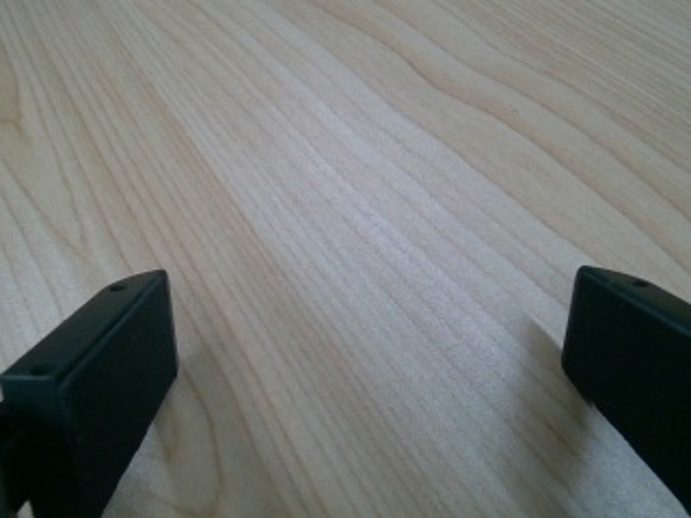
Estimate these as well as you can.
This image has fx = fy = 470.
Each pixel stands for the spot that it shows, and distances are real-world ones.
The straight-line distance between the point at (398, 124) and the point at (361, 249) is 4.2 cm.
The straight-line distance between the point at (275, 417) and the point at (305, 374) is 1.1 cm.
The straight-line distance between the point at (312, 462) and the point at (197, 93) is 10.7 cm.
The point at (312, 462) and the point at (398, 124) differ in depth, and the closer of them is the point at (312, 462).
